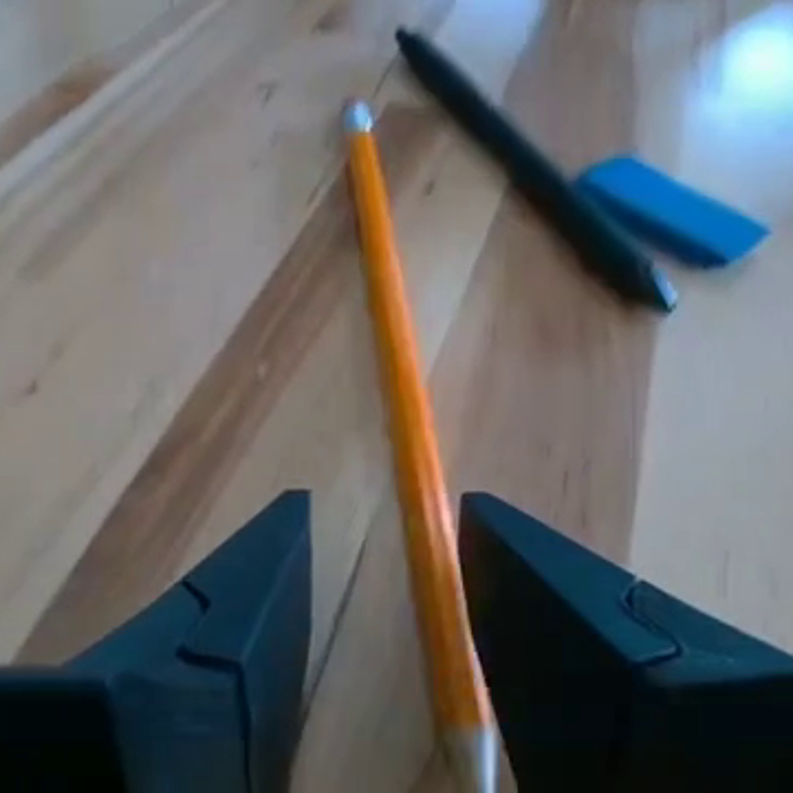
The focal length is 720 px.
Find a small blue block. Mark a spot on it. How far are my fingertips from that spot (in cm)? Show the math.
Where the fingertips would meet: pixel (398, 520), depth ≈ 10.9 cm
Small blue block: pixel (675, 214), depth ≈ 17.8 cm
Ahead = object depth - fingertip depth = 17.8 - 10.9 = 6.9 cm
Right of the fingertips ≈ 7.6 cm
Down from the fingertips ≈ -6.4 cm
Straight-line distance = sqrt(ahead^2 + right^2 + down^2) = sqrt(6.9^2 + 7.6^2 + (-6.4)^2) = 12.1 cm
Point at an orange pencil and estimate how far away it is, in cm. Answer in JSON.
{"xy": [408, 419], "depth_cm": 13.8}
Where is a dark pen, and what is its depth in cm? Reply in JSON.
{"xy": [525, 164], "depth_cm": 19.5}
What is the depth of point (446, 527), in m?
0.124
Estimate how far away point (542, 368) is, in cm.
15.2
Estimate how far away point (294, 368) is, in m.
0.150
